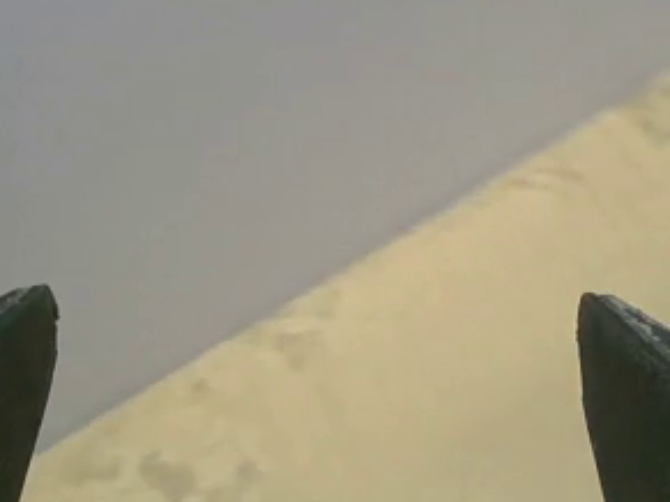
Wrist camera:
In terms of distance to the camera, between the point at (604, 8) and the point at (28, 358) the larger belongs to the point at (604, 8).
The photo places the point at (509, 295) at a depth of 654 mm.
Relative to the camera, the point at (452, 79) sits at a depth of 643 mm.
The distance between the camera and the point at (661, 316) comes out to 615 mm.
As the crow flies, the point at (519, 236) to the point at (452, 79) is 133 mm.
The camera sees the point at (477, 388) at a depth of 613 mm.
